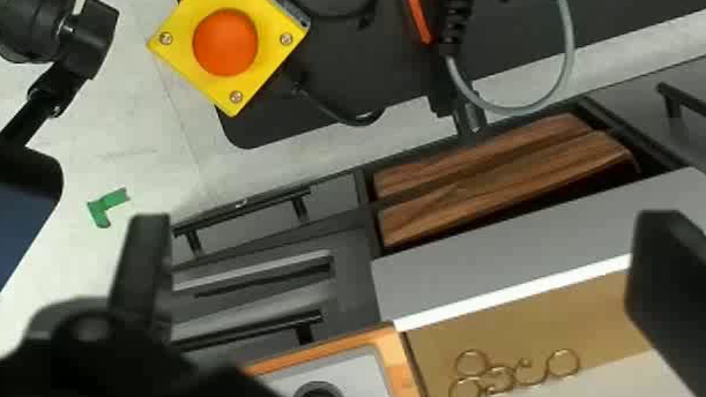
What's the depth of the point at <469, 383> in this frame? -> Roughly 919 millimetres.
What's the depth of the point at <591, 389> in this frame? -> Roughly 923 millimetres.
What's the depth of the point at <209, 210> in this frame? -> Roughly 1375 millimetres.
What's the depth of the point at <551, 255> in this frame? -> Roughly 899 millimetres.
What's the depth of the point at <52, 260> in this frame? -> Roughly 1398 millimetres.
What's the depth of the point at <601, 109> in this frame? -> Roughly 1279 millimetres.
